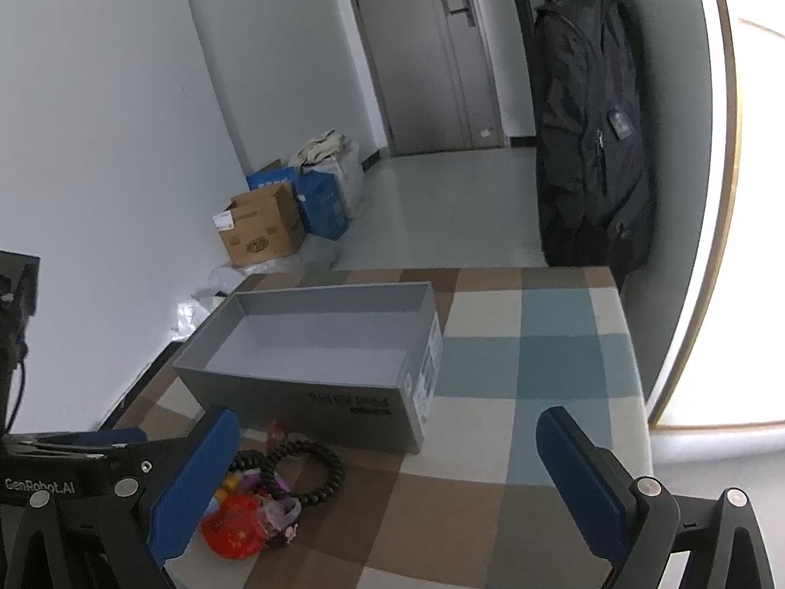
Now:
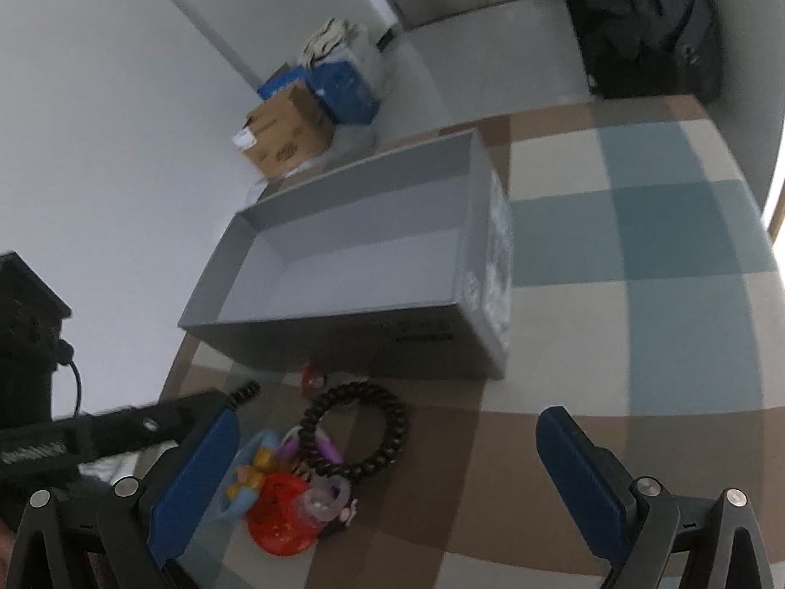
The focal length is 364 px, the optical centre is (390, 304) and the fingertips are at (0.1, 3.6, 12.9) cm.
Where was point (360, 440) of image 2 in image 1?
[306, 483]
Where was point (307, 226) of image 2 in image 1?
[288, 322]
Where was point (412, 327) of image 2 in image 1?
[363, 402]
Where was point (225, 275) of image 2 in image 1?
[214, 339]
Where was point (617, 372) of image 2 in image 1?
[500, 457]
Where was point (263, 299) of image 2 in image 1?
[244, 362]
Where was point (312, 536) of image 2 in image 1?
[261, 542]
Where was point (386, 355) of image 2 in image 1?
[334, 426]
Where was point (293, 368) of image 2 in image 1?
[255, 426]
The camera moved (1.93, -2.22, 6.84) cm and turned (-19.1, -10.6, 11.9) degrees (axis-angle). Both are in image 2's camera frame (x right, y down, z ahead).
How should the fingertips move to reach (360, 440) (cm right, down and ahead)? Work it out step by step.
Match in image 1: (306, 483)
Lens distortion: too large to triangulate
Estimated depth ≈ 16.9 cm
Right of the camera ≈ -1.5 cm
Down from the camera ≈ 6.7 cm
Offset = (right, down, depth) - fingertips = (-1.5, 6.7, 16.9) - (0.1, 3.6, 12.9) = (-1.6, 3.1, 4.0) cm
Would closing now pinch that exact spot? no
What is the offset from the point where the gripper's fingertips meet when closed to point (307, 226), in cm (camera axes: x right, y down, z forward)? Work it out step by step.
Match in image 1: (288, 322)
Lens distortion: small
With the camera's turn undone = (288, 322) rotated by (19.1, 10.6, -11.9) degrees = (349, 214)
Shift in x = 349 - 307 = 42 px
Pixels from centre = 349 - 390 = -41 px
Depth = (focal length * move right - pixels from centre * move ahead) / shift = (364 * 1.93 - (-41) * 6.84) / 42 = (702.52 - (-280.44)) / 42 = 982.96 / 42 = 23.4 cm
Right of the camera ≈ -5.5 cm
Down from the camera ≈ -5.2 cm
Offset = (right, down, depth) - fingertips = (-5.5, -5.2, 23.4) - (0.1, 3.6, 12.9) = (-5.6, -8.8, 10.5) cm
Would closing now pinch that exact spot? no
